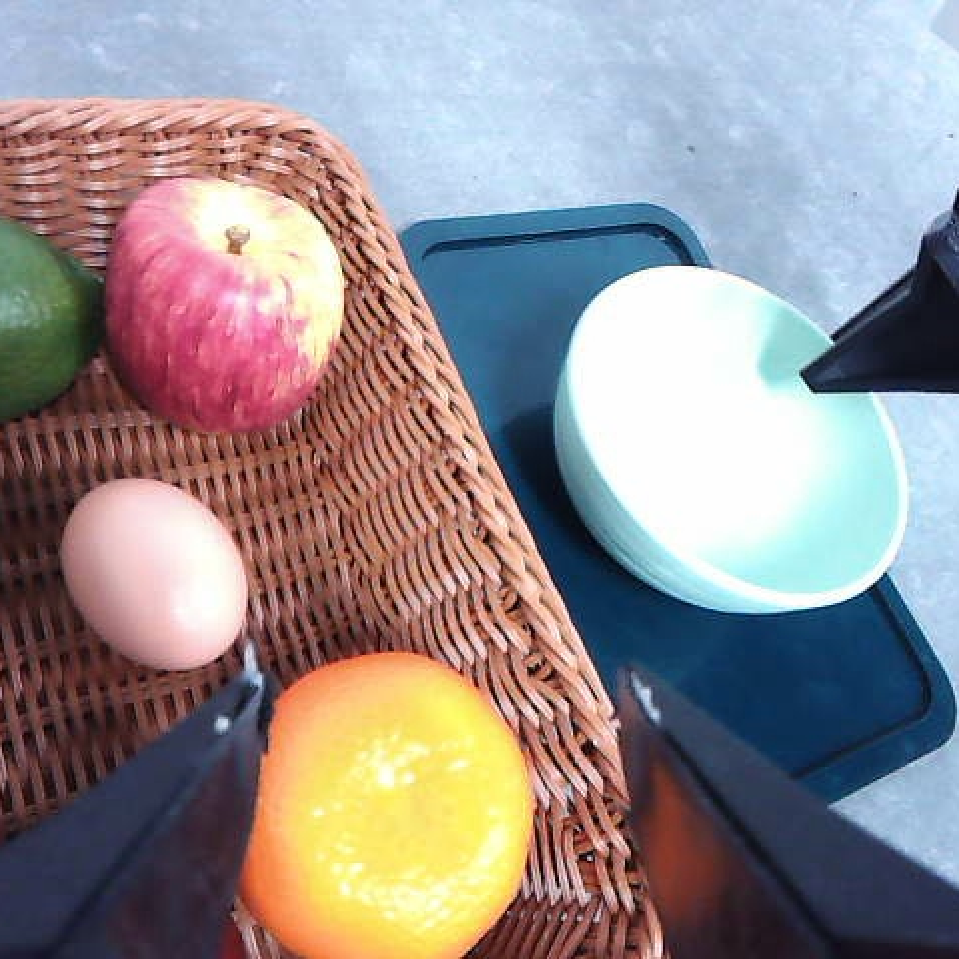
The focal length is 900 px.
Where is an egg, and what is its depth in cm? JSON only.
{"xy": [152, 568], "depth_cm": 24.1}
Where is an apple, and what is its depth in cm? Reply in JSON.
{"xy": [222, 270], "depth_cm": 25.3}
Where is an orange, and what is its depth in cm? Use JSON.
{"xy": [392, 830], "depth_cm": 21.2}
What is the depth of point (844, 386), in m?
0.358
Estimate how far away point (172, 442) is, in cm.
30.4
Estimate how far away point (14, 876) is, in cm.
7.8
